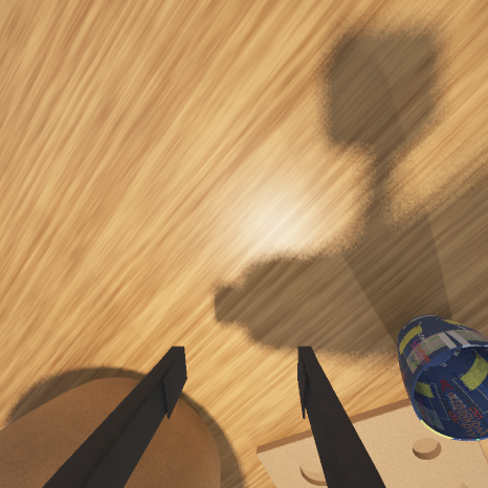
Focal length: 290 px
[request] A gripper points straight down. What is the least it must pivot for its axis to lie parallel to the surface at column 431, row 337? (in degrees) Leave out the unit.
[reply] 6
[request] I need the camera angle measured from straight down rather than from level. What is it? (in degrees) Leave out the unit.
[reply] 15
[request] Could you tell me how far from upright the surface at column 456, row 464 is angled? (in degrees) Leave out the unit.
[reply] 90
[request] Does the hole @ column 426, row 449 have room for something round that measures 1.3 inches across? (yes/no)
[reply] No
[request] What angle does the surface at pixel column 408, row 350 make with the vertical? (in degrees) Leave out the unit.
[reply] 8
